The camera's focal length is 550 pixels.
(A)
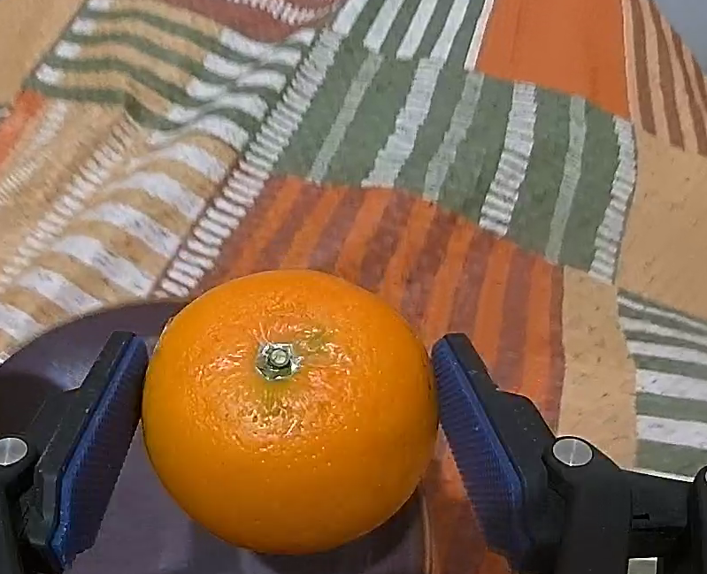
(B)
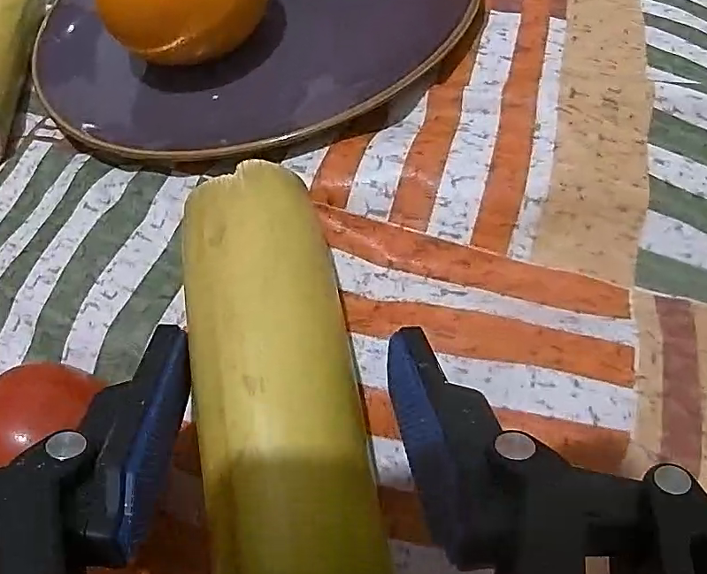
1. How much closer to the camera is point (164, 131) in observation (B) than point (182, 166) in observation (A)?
4.1 inches.
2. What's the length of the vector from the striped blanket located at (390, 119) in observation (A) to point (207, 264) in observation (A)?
5.4 inches.
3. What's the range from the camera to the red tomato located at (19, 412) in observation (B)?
3.7 inches.
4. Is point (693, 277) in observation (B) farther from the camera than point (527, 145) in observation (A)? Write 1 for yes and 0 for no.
0
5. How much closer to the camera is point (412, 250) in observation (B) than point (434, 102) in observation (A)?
6.6 inches.
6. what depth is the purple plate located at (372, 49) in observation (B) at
7.1 inches.
